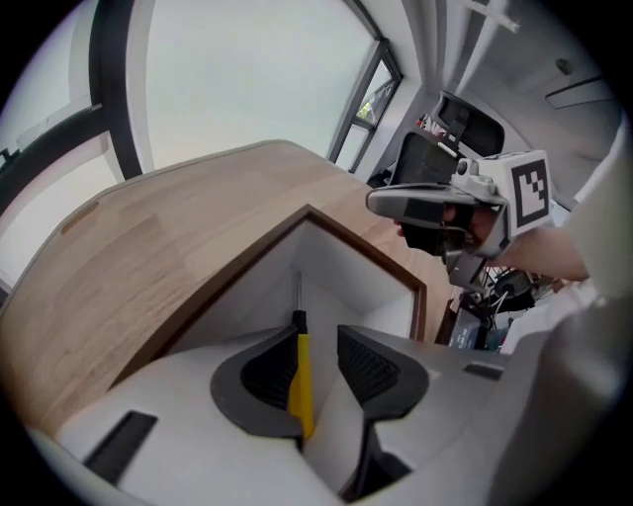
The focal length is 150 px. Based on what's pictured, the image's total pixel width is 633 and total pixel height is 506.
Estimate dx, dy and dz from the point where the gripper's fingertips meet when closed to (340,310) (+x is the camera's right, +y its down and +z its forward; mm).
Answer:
(23, 16, 60)

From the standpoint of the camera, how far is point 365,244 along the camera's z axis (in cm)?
11.4

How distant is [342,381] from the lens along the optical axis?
0.127 m

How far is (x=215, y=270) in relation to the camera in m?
0.157

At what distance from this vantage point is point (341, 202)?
1.081 feet

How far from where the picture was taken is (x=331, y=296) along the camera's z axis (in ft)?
0.580

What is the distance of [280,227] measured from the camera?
9.6 cm

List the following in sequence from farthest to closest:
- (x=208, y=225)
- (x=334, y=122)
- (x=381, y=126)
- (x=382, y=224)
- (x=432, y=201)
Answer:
(x=381, y=126) > (x=334, y=122) > (x=382, y=224) > (x=208, y=225) > (x=432, y=201)

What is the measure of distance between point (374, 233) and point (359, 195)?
14.6 centimetres

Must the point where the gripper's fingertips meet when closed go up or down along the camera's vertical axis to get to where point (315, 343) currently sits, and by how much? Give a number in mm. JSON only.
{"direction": "down", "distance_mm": 42}

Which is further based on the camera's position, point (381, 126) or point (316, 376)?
point (381, 126)

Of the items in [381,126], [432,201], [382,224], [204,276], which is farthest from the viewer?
[381,126]

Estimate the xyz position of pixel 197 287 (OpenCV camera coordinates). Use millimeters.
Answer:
(-131, 38, 139)

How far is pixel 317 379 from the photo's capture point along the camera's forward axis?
0.123 meters

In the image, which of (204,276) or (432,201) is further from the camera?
(204,276)

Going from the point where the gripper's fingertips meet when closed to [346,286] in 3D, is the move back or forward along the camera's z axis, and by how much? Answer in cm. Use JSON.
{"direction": "forward", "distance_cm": 4.2}

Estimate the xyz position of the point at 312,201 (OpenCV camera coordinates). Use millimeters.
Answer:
(-6, -106, 295)

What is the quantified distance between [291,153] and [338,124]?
50.78 inches

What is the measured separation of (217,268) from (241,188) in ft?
0.572

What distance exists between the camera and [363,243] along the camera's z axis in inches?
4.47

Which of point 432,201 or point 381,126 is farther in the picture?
point 381,126

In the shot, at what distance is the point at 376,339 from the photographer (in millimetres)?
68

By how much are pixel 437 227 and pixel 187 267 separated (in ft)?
0.885

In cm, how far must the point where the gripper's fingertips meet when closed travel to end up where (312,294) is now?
6.4

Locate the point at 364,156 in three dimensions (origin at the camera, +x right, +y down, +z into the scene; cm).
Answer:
(73.5, -144.0, 194.5)

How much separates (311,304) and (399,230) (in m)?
0.143

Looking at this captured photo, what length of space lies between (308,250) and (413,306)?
0.106 meters
